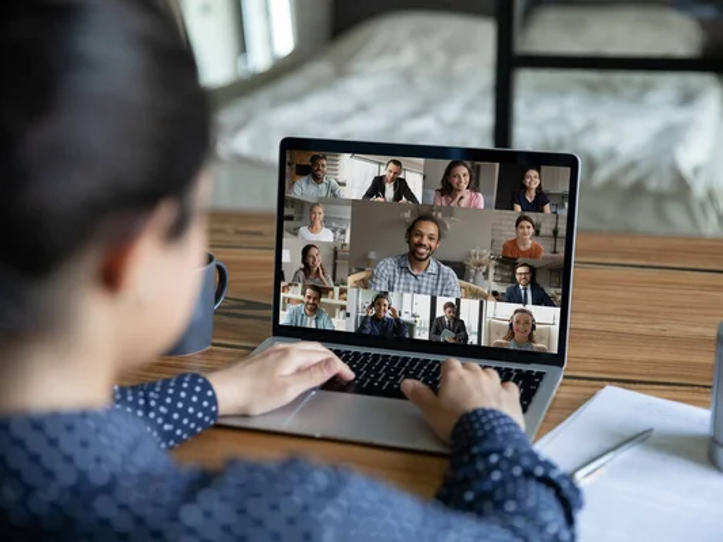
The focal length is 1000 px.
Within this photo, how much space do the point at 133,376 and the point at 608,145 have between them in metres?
2.25

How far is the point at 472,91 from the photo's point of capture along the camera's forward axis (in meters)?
3.84

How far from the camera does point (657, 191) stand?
297 centimetres

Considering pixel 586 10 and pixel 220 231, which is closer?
pixel 220 231

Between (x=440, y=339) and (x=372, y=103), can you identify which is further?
(x=372, y=103)

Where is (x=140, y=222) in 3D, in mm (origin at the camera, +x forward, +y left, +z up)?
(547, 120, 26)

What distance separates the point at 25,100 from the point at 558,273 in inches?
29.4

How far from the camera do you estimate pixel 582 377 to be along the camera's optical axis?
1.12 metres

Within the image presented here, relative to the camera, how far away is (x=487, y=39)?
166 inches

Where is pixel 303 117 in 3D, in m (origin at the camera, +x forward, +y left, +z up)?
(3.41, 0.20, 0.52)

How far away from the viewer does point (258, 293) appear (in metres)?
1.41

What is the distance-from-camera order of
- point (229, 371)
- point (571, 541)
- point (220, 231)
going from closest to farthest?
point (571, 541), point (229, 371), point (220, 231)

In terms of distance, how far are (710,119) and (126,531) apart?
9.44 ft

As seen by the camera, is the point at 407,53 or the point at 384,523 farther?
the point at 407,53

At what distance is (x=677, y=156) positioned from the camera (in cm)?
296

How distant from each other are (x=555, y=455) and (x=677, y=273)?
637 mm

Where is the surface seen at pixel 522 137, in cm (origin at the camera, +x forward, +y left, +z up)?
(307, -49, 41)

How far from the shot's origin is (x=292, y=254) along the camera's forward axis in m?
1.23

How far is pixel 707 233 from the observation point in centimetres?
299

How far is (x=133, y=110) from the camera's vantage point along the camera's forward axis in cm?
53

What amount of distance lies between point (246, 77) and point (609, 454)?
3.55m

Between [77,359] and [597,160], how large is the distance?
2665 millimetres

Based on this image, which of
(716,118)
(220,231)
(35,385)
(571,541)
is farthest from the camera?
(716,118)
